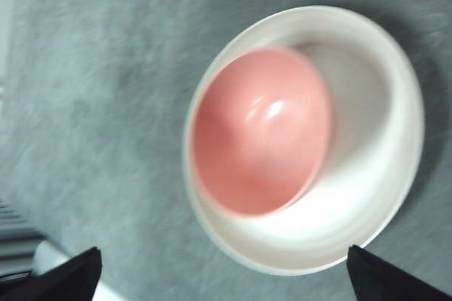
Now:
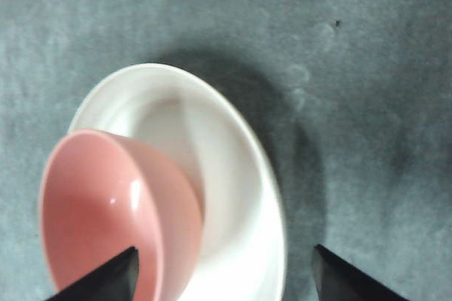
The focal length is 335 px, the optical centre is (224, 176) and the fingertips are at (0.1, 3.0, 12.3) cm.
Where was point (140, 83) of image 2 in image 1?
[289, 25]
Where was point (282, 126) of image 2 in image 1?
[417, 61]
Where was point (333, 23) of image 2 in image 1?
out of view
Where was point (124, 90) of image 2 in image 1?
[272, 32]
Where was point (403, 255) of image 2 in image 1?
out of view
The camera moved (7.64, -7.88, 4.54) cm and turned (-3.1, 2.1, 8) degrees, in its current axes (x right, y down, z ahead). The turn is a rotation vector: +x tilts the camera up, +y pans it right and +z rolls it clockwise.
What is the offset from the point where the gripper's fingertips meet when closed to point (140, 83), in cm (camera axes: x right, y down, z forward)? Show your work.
Match in image 1: (289, 25)
Lens distortion: small
Without the rotation = (289, 25) rotated by (3.1, -2.1, -8) degrees = (255, -3)
Parallax in x = 255 - 140 = 115 px
Pixels from centre = 255 - 224 = 31 px
Depth = (focal length × move right - pixels from centre × move ahead) / parallax = (335 × 7.64 - 31 × 4.54) / 115 = (2559.4 - 140.74) / 115 = 2418.66 / 115 = 21.0 cm
Right of the camera = (x - centre x) × depth / focal length = (140 - 224) × 21.0 / 335 = -5.3 cm
Down from the camera = (y - centre y) × depth / focal length = (83 - 176) × 21.0 / 335 = -5.8 cm
From the fingertips = (right, down, depth) - fingertips = (-5.3, -5.8, 21.0) - (0.1, 3.0, 12.3) = (-5.4, -8.8, 8.7) cm
If I closed now, would that point be between the fingertips? no
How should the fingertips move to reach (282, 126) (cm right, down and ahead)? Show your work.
Match in image 1: (417, 61)
Lens distortion: small
Without the rotation = (417, 61) rotated by (3.1, -2.1, -8) degrees = (386, 18)
Parallax in y = 18 - 126 = -108 px
Pixels from centre = 18 - 176 = -158 px
Depth = (focal length × move down - pixels from centre × move ahead) / parallax = (335 × (-7.88) - (-158) × 4.54) / (-108) = (-2639.8 - (-717.32)) / (-108) = -1922.48 / (-108) = 17.8 cm
Right of the camera = (x - centre x) × depth / focal length = (282 - 224) × 17.8 / 335 = 3.1 cm
Down from the camera = (y - centre y) × depth / focal length = (126 - 176) × 17.8 / 335 = -2.7 cm
From the fingertips = (right, down, depth) - fingertips = (3.1, -2.7, 17.8) - (0.1, 3.0, 12.3) = (3.0, -5.7, 5.5) cm
If I closed now, would that point be between the fingertips? no
